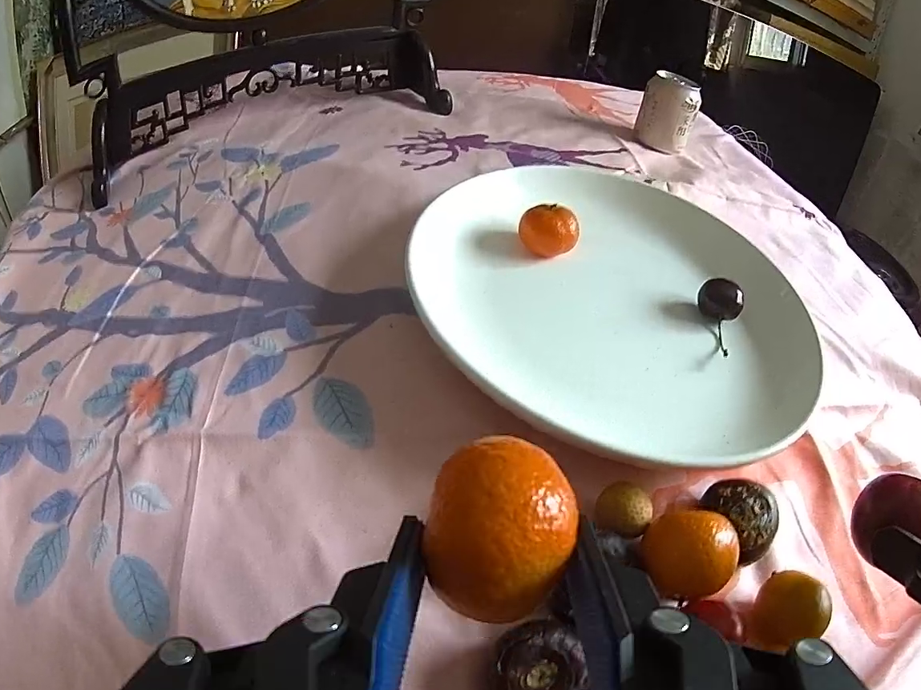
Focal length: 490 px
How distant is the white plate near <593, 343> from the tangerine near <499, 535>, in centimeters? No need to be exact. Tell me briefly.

distance from the tangerine near <499, 535> to the white plate near <593, 343> is roughly 18 centimetres

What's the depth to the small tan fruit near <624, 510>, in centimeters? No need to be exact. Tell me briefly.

The z-distance from the camera to the small tan fruit near <624, 510> is 19 centimetres.

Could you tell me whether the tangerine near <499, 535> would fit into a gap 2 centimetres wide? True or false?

false

